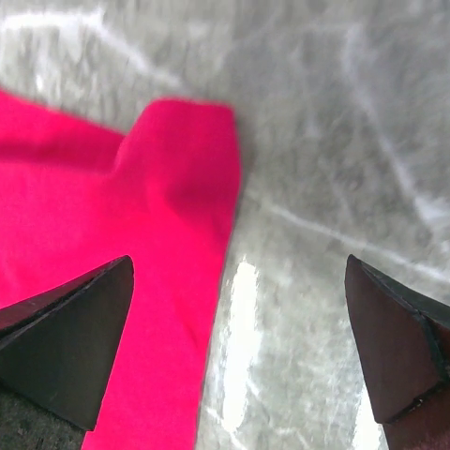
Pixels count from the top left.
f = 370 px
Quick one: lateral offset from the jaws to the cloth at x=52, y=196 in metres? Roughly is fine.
left by 0.10 m

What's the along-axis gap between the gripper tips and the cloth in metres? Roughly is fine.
~0.06 m

